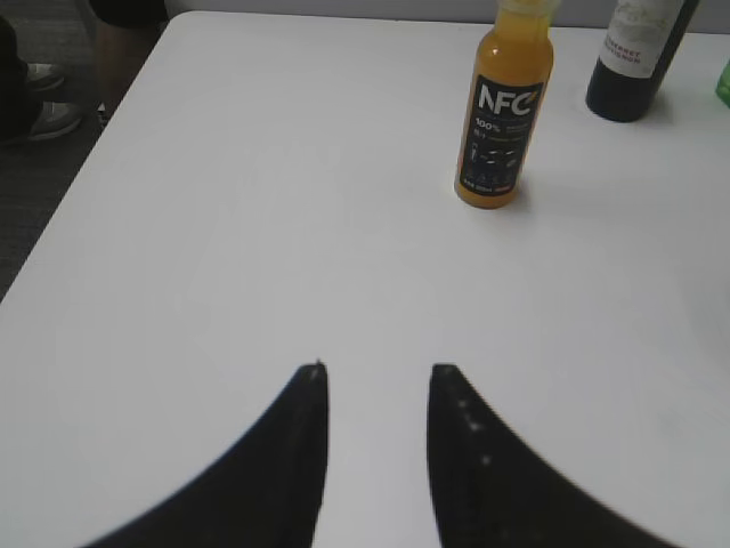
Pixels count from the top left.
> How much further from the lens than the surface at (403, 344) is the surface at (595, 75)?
149 millimeters.
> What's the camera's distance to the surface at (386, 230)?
459 millimeters.
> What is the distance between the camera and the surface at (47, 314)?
409 millimeters.
